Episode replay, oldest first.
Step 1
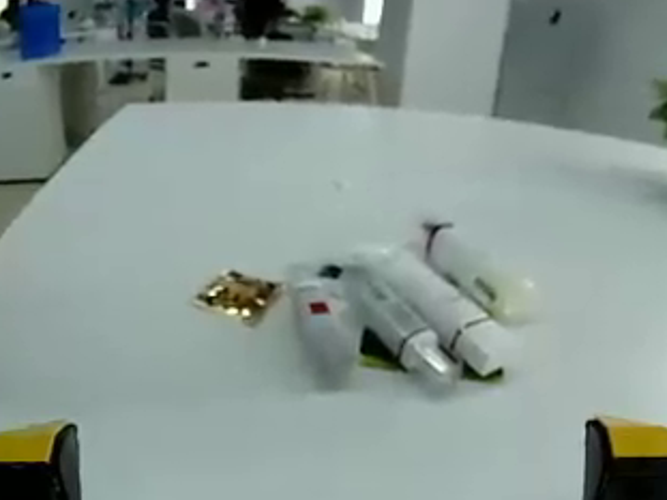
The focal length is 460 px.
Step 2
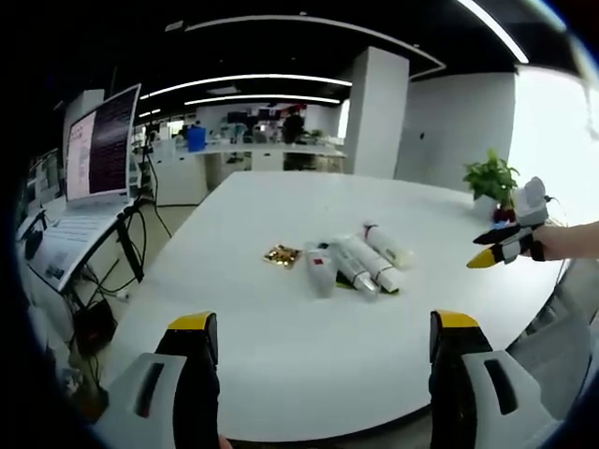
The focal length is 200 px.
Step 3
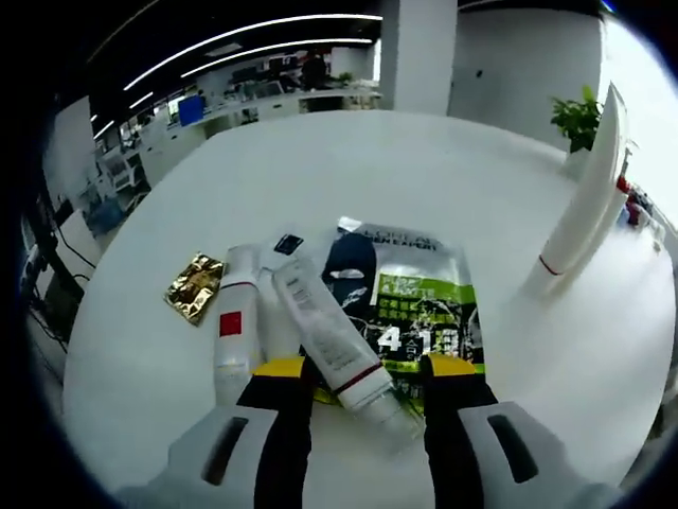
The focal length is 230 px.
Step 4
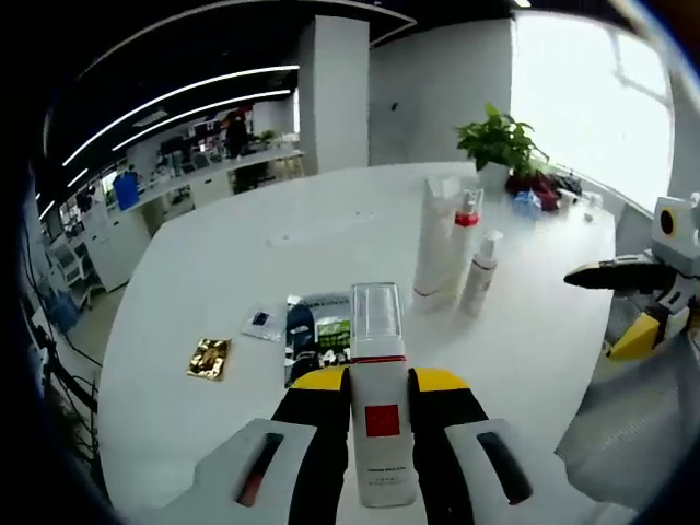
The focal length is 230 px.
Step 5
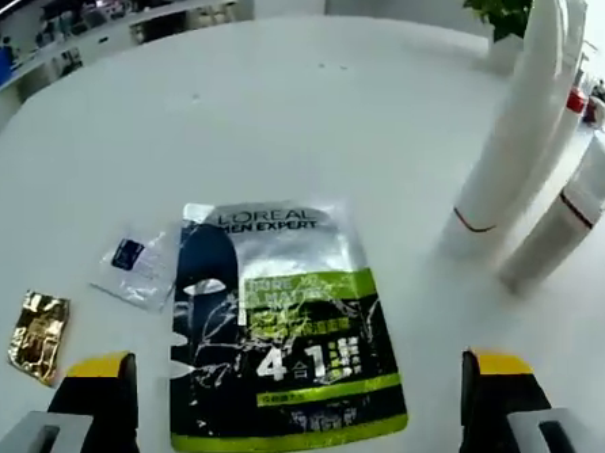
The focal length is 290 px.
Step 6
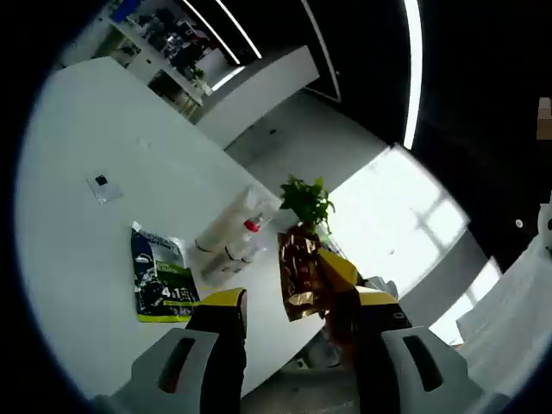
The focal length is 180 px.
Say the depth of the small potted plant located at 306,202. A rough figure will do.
1.04 m

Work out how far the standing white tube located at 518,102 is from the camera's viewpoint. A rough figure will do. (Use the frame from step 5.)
0.09 m

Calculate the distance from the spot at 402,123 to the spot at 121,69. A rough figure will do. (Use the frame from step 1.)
4.23 m

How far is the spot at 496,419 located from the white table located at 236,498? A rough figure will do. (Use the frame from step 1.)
0.19 m

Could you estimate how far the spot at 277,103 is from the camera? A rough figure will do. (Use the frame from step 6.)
2.58 m

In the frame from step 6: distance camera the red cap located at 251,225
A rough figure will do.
0.33 m

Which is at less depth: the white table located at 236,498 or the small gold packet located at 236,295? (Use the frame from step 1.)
the white table

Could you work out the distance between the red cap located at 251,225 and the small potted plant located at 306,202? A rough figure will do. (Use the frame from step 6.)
0.72 m

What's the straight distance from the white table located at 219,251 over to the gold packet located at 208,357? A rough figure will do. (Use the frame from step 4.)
0.30 m

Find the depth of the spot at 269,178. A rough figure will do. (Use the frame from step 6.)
2.91 m

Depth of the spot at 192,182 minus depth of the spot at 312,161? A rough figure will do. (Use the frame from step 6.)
-2.26 m

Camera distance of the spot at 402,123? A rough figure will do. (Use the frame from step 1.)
1.05 m

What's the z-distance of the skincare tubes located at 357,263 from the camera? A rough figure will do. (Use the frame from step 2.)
0.35 m

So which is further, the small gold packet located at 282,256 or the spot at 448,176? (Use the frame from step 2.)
the spot at 448,176

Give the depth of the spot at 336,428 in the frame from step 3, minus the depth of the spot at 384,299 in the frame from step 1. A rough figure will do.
-0.26 m

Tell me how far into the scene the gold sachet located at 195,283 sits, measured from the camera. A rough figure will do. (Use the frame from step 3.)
0.16 m

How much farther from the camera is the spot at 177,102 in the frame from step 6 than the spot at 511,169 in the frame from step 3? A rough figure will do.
1.79 m

